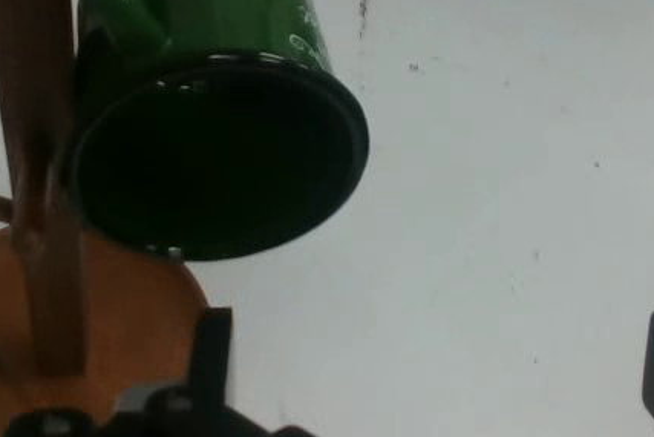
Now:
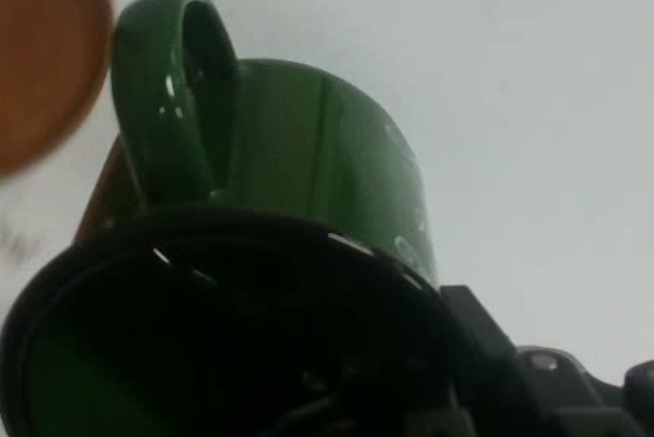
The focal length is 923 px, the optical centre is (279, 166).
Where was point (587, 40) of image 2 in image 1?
[603, 317]
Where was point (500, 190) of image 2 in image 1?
out of view
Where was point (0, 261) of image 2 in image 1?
out of view
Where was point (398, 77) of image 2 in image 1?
[455, 361]
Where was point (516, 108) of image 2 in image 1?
[559, 380]
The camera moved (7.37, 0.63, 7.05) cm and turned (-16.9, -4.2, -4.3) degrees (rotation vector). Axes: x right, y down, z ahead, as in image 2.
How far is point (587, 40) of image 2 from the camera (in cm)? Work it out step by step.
In image 1: (603, 317)
Lens distortion: small
With the camera's turn undone = (603, 317) rotated by (16.9, 4.2, 4.3) degrees = (676, 70)
Parallax in x = 676 - 587 = 89 px
Pixels from centre = 676 - 279 = 397 px
Depth = (focal length · move right - pixels from centre · move ahead) / parallax = (923 · 7.37 - 397 · 7.05) / 89 = (6802.51 - 2798.85) / 89 = 4003.66 / 89 = 45.0 cm
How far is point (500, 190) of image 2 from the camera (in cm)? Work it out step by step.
In image 1: out of view, so can't triangulate
Estimated depth ≈ 42.7 cm
